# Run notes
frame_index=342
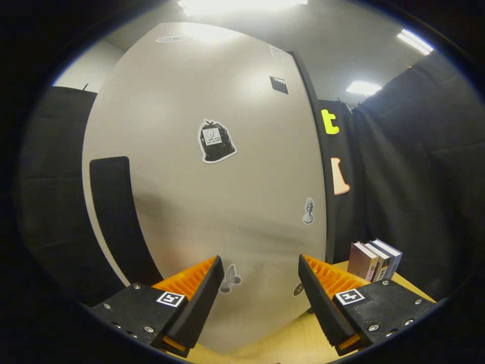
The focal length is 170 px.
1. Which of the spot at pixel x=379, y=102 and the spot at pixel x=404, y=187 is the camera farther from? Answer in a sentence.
In this photo, of the spot at pixel x=379, y=102 and the spot at pixel x=404, y=187, the more distant one is the spot at pixel x=379, y=102.
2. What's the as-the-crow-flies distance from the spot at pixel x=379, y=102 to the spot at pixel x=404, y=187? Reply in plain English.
Straight-line distance, the spot at pixel x=379, y=102 to the spot at pixel x=404, y=187: 72.5 centimeters.
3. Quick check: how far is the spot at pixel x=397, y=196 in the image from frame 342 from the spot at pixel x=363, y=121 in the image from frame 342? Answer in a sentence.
From the spot at pixel x=397, y=196 in the image from frame 342 to the spot at pixel x=363, y=121 in the image from frame 342 it is 77.6 centimeters.
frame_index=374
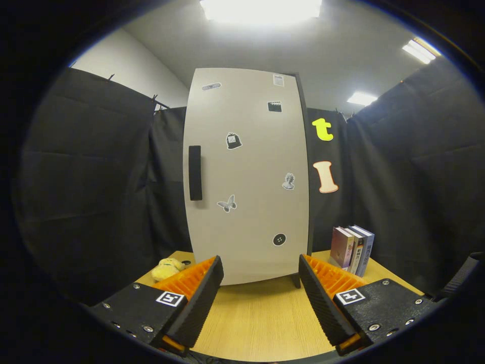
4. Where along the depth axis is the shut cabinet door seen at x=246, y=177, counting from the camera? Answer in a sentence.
Measured from the camera, the shut cabinet door seen at x=246, y=177 is 34.9 centimeters away.
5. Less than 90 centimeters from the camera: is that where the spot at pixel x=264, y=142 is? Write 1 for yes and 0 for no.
1
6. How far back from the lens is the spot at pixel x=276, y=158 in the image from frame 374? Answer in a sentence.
The estimated depth of the spot at pixel x=276, y=158 in the image from frame 374 from the camera is 35.9 centimeters.
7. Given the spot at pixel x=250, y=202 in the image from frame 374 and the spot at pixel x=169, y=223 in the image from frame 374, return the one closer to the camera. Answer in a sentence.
Measured from the camera, the closer of the spot at pixel x=250, y=202 in the image from frame 374 and the spot at pixel x=169, y=223 in the image from frame 374 is the spot at pixel x=250, y=202 in the image from frame 374.
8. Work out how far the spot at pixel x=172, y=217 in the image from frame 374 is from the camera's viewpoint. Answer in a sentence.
Looking through the camera, the spot at pixel x=172, y=217 in the image from frame 374 is about 102.7 centimeters away.
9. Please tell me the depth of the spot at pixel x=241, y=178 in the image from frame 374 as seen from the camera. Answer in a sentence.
The spot at pixel x=241, y=178 in the image from frame 374 is at a depth of 34.7 centimeters.
